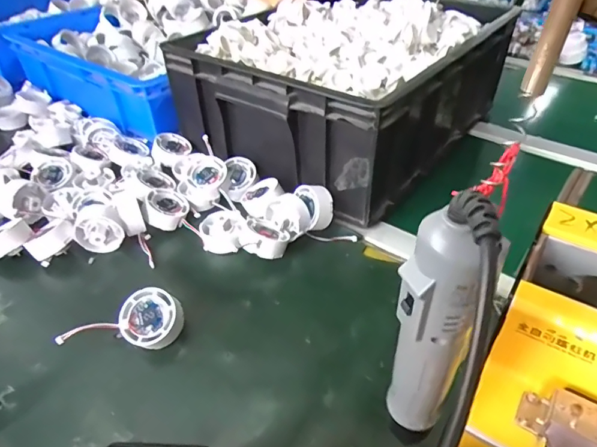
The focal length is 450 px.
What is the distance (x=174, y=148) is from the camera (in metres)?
0.681

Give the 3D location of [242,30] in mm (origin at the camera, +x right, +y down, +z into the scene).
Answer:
(-80, -277, 643)

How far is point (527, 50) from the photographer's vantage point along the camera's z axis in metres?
1.010

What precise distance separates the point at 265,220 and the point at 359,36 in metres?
0.308

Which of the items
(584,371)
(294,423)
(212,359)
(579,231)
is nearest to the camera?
(584,371)

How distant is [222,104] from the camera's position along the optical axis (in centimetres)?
59.4

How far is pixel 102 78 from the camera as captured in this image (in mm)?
697

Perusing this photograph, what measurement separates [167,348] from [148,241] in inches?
6.90

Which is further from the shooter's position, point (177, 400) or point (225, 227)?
point (225, 227)

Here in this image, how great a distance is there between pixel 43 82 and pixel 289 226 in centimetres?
59.6

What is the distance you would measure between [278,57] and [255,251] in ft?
0.924

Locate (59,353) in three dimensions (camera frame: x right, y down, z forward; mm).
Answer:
(-228, 124, 430)

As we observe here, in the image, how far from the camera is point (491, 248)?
0.475 ft

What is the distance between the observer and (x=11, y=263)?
543mm

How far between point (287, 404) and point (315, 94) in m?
0.315

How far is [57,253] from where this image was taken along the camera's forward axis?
20.67 inches

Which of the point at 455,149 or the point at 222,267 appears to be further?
the point at 455,149

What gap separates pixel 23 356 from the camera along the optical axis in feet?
1.393

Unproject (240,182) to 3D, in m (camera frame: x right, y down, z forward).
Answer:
(-0.079, -0.055, 0.605)

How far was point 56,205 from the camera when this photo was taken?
0.594m

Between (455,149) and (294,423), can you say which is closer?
(294,423)

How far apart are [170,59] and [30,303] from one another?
0.353 meters

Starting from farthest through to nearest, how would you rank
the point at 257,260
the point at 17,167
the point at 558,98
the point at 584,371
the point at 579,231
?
1. the point at 558,98
2. the point at 17,167
3. the point at 257,260
4. the point at 579,231
5. the point at 584,371
